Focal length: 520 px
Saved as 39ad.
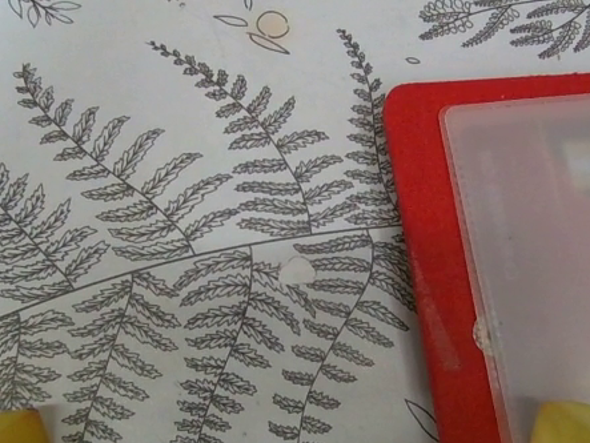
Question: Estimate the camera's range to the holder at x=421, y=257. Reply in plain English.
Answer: I'd say 0.11 m.

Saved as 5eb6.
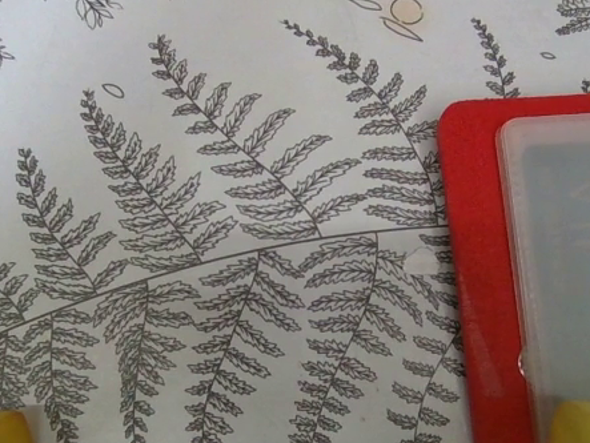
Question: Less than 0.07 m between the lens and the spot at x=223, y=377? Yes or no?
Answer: No.

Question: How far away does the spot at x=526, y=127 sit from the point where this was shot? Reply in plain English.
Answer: The camera is 0.11 m from the spot at x=526, y=127.

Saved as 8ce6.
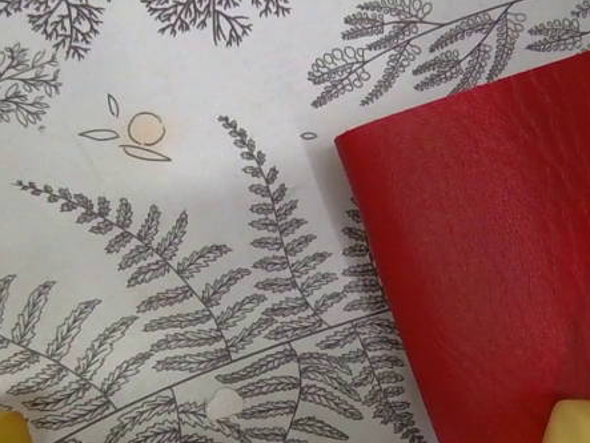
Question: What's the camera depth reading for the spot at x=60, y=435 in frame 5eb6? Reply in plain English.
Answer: The depth is 0.09 m.

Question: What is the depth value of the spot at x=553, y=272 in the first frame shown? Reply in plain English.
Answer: It's about 0.11 m away.

